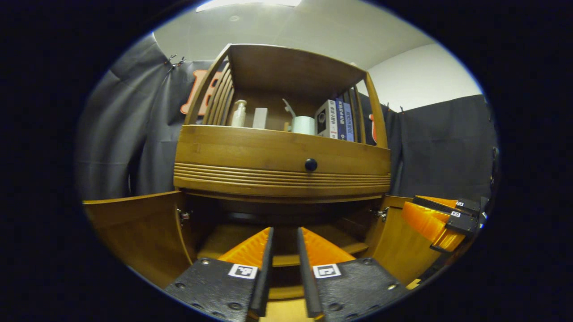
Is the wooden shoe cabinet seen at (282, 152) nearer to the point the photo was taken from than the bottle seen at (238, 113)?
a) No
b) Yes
b
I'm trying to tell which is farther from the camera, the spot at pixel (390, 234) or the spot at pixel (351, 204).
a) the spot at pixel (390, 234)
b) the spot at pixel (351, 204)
b
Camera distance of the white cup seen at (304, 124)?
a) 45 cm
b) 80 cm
a
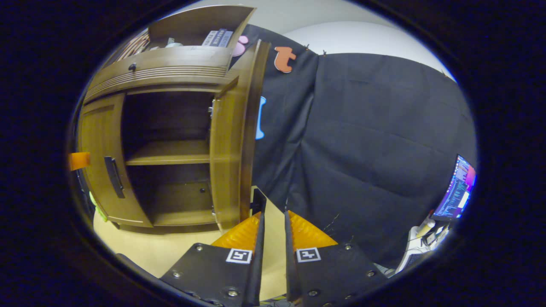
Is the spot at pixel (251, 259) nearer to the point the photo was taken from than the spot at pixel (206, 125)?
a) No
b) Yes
b
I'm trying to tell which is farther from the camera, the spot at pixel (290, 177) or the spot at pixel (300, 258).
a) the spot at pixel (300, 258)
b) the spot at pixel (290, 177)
b
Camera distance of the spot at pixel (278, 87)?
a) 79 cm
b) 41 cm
a
